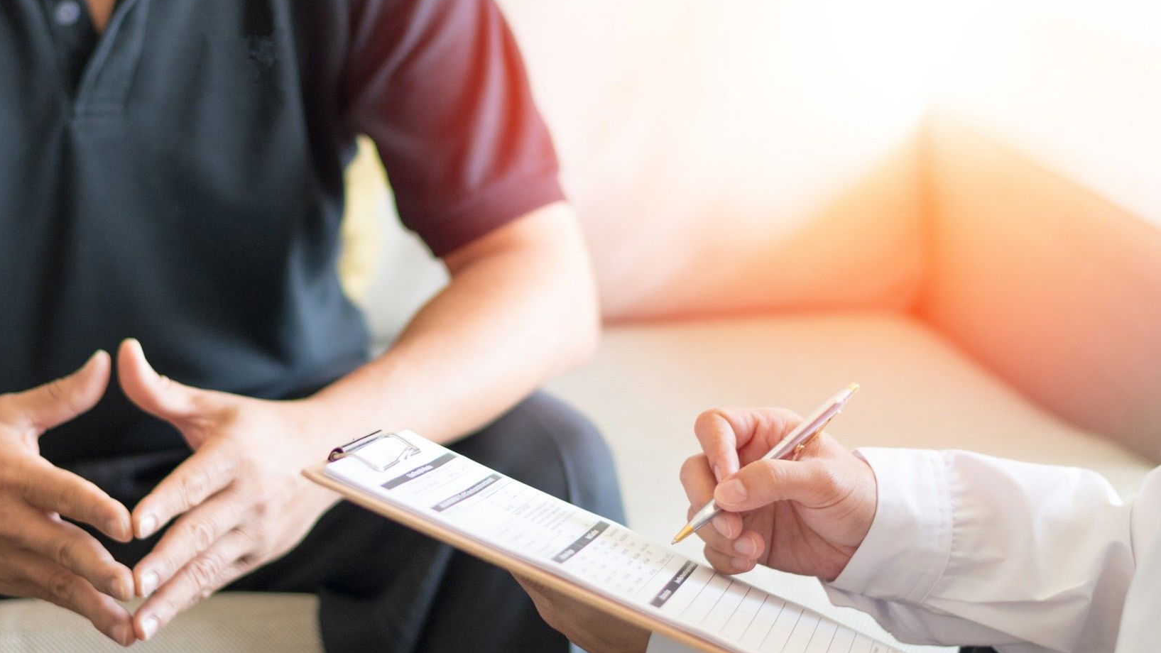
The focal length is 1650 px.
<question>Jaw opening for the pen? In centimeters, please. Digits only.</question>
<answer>0.9</answer>
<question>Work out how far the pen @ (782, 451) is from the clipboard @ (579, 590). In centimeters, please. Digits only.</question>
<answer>14.9</answer>
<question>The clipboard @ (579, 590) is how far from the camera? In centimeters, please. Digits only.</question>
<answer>71.3</answer>
